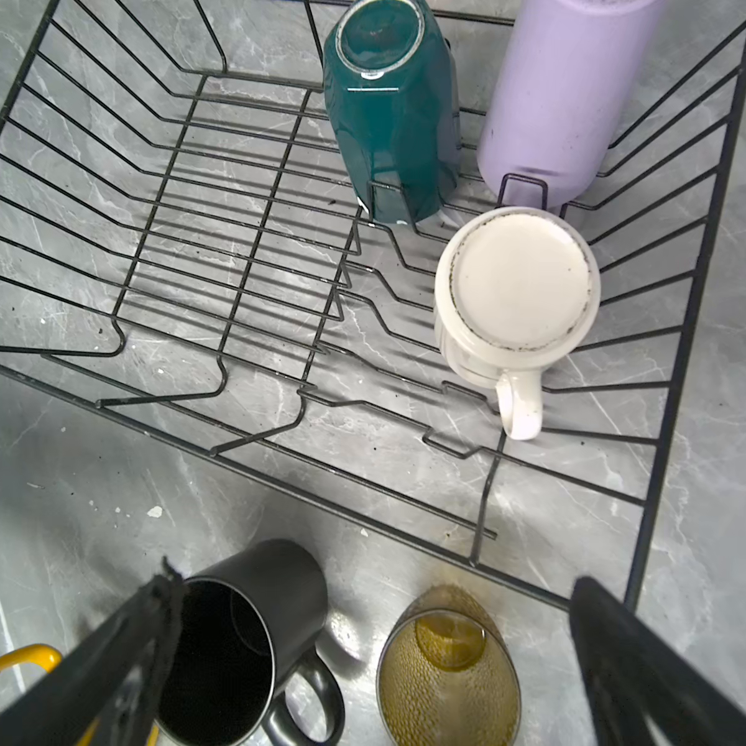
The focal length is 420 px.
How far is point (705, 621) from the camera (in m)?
0.261
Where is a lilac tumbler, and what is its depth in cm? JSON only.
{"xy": [556, 104], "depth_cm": 22.1}
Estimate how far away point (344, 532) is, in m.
0.314
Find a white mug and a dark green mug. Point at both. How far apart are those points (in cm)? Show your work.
White mug: at (516, 290), depth ≈ 21.1 cm
Dark green mug: at (388, 116), depth ≈ 22.4 cm
Offset in the image plane ≈ 11.0 cm
Depth offset = 22.4 − 21.1 = 1.3 cm
Distance = √(offset in the image plane² + depth offset²) = √(11.0² + 1.3²) = 11.1 cm
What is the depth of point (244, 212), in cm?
37.7
